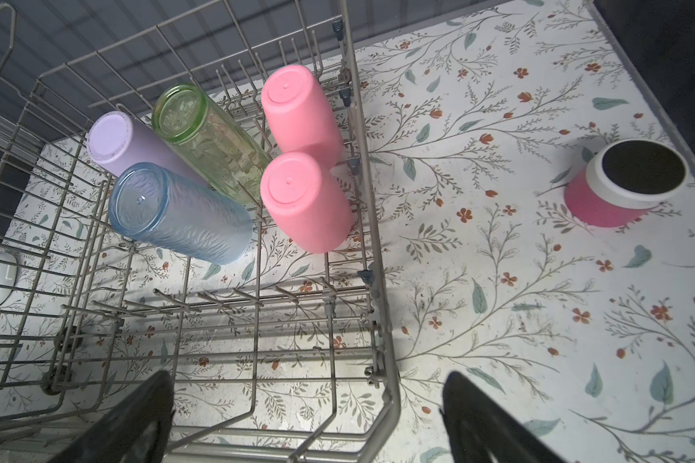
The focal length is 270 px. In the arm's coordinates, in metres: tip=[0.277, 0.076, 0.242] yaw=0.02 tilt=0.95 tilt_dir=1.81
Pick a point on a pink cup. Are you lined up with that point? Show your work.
Pink cup: pixel (296, 107)
Spot straight below the gripper: (367, 374)
Error right in the image ≈ -0.033 m
Error up in the image ≈ 0.223 m
Image right, in the arm's axes = (cos(yaw), sin(yaw)) = (cos(0.02), sin(0.02)) = (1.000, 0.020)
Image up, in the arm's axes = (-sin(yaw), cos(yaw)) = (-0.020, 1.000)
Move = error right · image right + error up · image up = -0.033 · (1.000, 0.020) + 0.223 · (-0.020, 1.000) = (-0.037, 0.222) m
New position = tip + move = (0.277, 0.076) + (-0.037, 0.222) = (0.240, 0.298) m
Distance to move = √((-0.037)² + 0.222²) = 0.225 m
Lined up (within 0.02 m)? 0.225 ≥ 0.02, so no
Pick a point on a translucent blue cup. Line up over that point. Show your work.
Translucent blue cup: pixel (167, 212)
Spot straight below the gripper: (367, 374)
Error right in the image ≈ -0.145 m
Error up in the image ≈ 0.123 m
Image right, in the arm's axes = (cos(yaw), sin(yaw)) = (cos(0.02), sin(0.02)) = (1.000, 0.020)
Image up, in the arm's axes = (-sin(yaw), cos(yaw)) = (-0.020, 1.000)
Move = error right · image right + error up · image up = -0.145 · (1.000, 0.020) + 0.123 · (-0.020, 1.000) = (-0.147, 0.120) m
New position = tip + move = (0.277, 0.076) + (-0.147, 0.120) = (0.130, 0.196) m
Distance to move = √((-0.147)² + 0.120²) = 0.190 m
Already lined up (within 0.02 m)? 0.190 ≥ 0.02, so no
